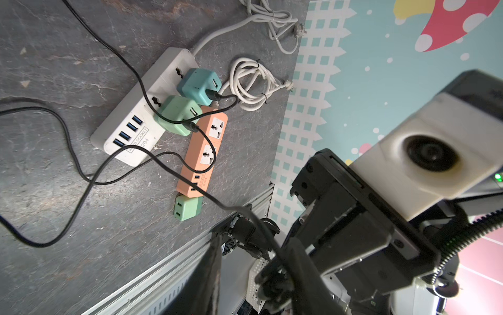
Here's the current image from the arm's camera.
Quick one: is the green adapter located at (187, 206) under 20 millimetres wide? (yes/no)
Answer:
no
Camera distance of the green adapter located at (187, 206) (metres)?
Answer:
0.323 metres
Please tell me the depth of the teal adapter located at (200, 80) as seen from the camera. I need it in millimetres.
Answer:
226 millimetres
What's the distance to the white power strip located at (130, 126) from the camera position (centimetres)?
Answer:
20.3 centimetres
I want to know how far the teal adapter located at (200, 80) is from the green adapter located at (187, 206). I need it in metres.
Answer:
0.210 metres
